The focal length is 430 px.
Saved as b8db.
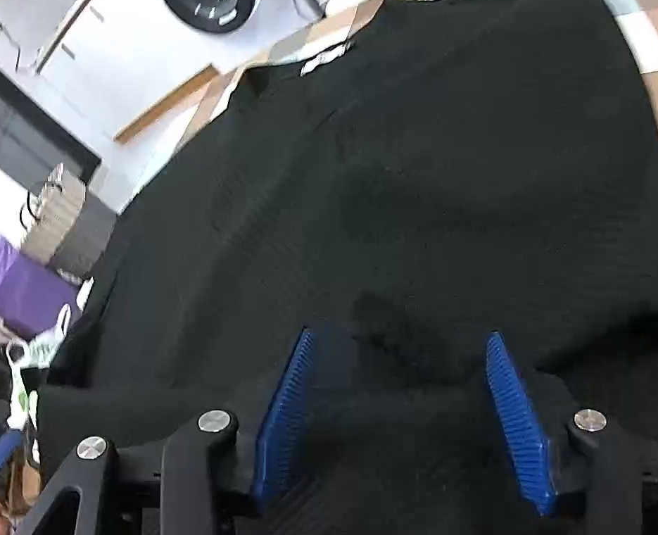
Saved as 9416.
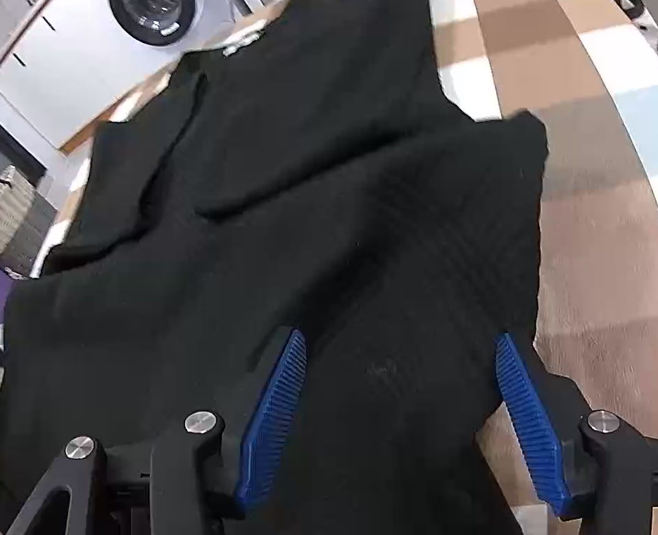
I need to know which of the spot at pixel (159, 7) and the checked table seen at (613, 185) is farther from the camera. The spot at pixel (159, 7).
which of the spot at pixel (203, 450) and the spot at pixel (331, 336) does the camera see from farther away The spot at pixel (331, 336).
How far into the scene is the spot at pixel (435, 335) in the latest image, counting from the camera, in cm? 16 centimetres.
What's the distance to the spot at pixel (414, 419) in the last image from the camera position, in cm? 15 centimetres.
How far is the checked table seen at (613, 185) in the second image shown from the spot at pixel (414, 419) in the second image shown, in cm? 14 centimetres.
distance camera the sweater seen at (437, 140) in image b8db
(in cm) 24 centimetres.
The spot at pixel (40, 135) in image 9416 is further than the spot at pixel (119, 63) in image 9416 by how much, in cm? 49 centimetres.
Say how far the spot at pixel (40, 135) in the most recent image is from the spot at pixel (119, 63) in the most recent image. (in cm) 105 centimetres.
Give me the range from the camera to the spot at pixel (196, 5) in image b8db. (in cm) 165 centimetres.
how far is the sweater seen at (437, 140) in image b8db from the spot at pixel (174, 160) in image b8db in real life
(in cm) 36 centimetres.
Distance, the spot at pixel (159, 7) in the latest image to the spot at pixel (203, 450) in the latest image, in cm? 222 centimetres.
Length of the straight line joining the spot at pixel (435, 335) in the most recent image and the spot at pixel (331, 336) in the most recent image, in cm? 5 centimetres.
